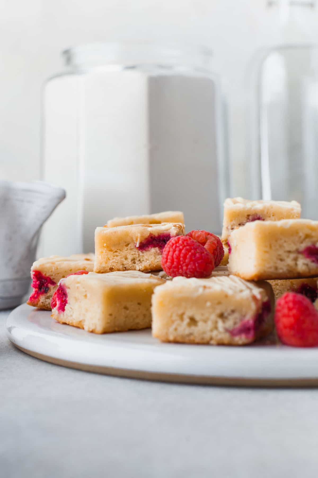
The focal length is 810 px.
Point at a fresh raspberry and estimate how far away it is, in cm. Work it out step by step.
Position in the image: (186, 258)
Edges: (163, 251), (214, 266)
Apparent size = sqrt((214 - 163)**2 + (266 - 251)**2) = 53 px
Real size ~ 2.7 cm
Distance from the camera = focal length * real size / apparent size = 810 * 2.7 / 53 = 41.3 cm
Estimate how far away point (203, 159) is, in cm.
60.0
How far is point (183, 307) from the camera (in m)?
0.365
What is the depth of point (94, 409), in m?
0.322
